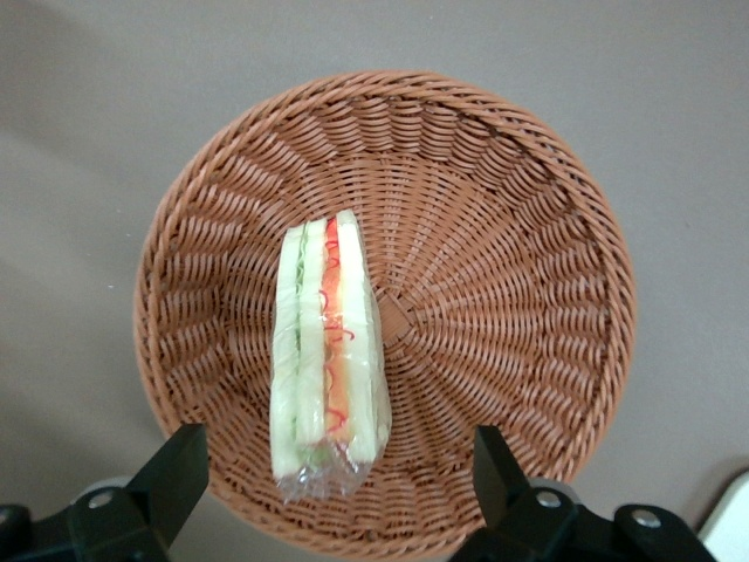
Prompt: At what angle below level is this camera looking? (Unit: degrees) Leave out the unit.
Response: 83

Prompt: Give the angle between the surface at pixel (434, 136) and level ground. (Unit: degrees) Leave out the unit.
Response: 63

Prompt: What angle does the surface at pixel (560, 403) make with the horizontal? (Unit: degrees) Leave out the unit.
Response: 65

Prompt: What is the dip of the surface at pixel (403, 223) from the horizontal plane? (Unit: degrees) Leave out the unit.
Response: 3

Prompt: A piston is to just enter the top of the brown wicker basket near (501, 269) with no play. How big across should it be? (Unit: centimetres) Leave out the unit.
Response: 27.1

